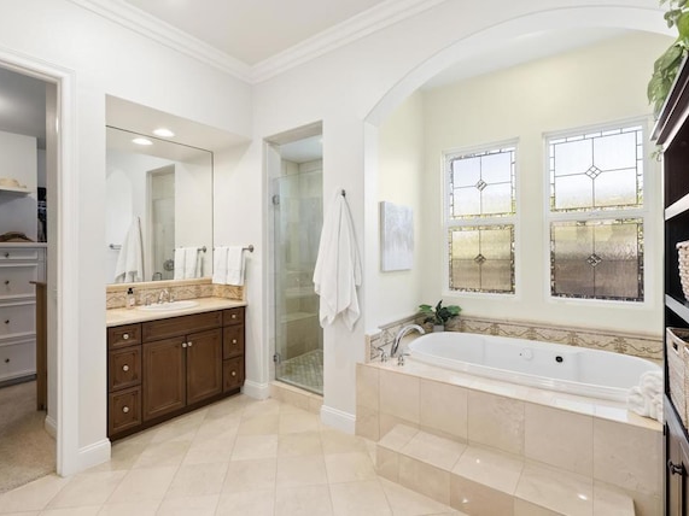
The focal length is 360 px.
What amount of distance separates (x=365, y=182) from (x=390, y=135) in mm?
915

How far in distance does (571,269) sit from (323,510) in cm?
264

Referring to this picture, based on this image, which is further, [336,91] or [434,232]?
[434,232]

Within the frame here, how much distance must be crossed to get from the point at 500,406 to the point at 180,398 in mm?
2208

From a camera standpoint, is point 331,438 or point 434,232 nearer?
point 331,438

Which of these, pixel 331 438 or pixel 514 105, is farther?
pixel 514 105

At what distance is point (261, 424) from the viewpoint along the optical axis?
265cm

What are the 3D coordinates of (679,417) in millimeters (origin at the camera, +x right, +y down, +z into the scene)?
(1050, 501, 1163)

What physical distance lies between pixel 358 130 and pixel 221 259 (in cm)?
168

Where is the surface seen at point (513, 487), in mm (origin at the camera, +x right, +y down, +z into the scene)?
(789, 1077, 1718)

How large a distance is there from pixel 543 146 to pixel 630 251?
3.49 ft

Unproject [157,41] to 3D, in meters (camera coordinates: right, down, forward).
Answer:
(-1.29, -1.49, 2.46)

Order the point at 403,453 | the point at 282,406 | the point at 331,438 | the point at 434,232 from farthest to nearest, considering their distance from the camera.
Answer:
the point at 434,232
the point at 282,406
the point at 331,438
the point at 403,453

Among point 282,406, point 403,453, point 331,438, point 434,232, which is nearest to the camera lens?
point 403,453

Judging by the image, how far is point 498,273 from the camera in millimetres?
3382

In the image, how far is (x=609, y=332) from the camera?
2802mm

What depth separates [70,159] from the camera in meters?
2.04

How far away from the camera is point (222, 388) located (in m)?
3.01

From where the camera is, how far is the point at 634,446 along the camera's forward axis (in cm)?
166

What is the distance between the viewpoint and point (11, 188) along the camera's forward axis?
138 inches

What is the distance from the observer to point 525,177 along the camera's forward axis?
321 centimetres

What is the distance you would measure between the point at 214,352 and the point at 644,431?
2731 mm

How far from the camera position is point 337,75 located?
2.65m
